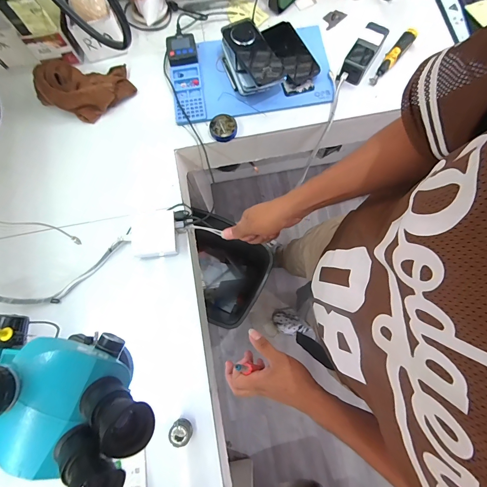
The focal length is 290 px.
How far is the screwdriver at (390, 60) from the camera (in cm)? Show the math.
Edge pixels: (415, 29), (370, 85)
Actual size across the view ~ 17.4 cm
Size in pixels = sqrt((415 - 370)**2 + (85 - 29)**2) = 72 px
Depth = focal length * actual size / size in pixels = 290 * 17.4 / 72 = 70.1 cm
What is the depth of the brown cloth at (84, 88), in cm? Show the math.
Edge pixels: (33, 83), (137, 92)
Actual size across the view ~ 24.2 cm
Size in pixels = sqrt((137 - 33)**2 + (92 - 83)**2) = 104 px
Depth = focal length * actual size / size in pixels = 290 * 24.2 / 104 = 67.5 cm
